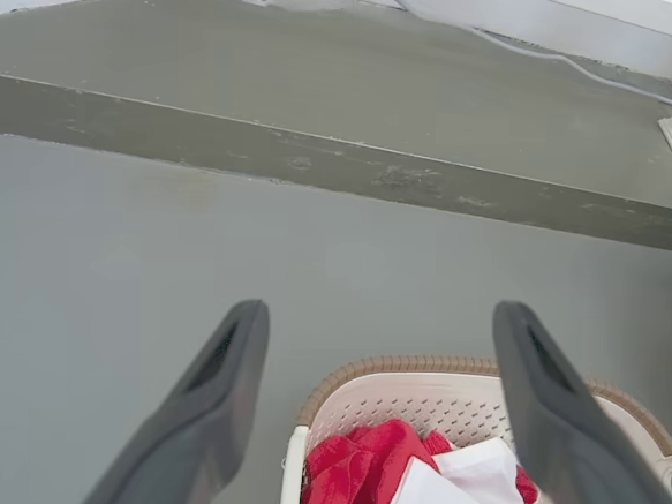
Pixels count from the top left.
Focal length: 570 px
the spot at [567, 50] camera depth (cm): 92
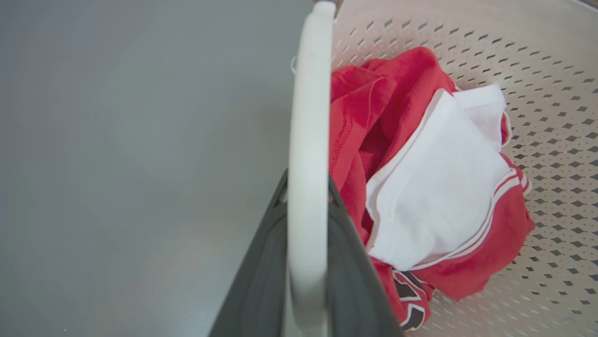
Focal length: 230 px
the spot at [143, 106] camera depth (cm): 19
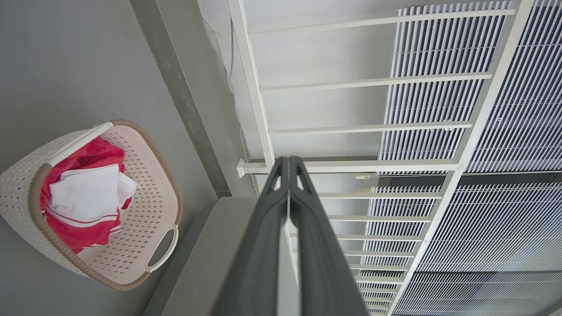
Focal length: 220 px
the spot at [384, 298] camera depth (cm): 159
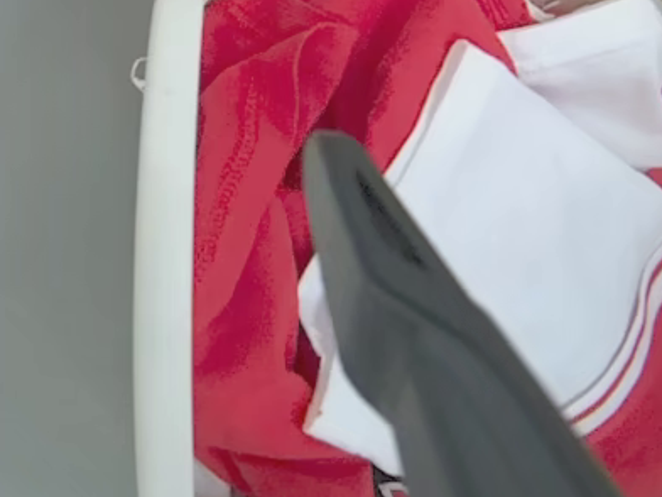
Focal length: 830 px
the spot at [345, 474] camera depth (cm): 23
